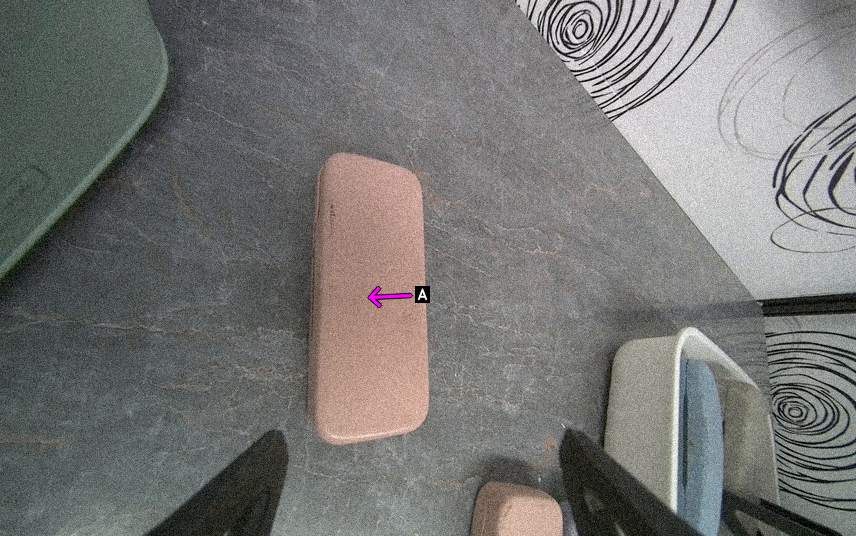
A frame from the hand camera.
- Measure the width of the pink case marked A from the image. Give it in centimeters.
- 7cm
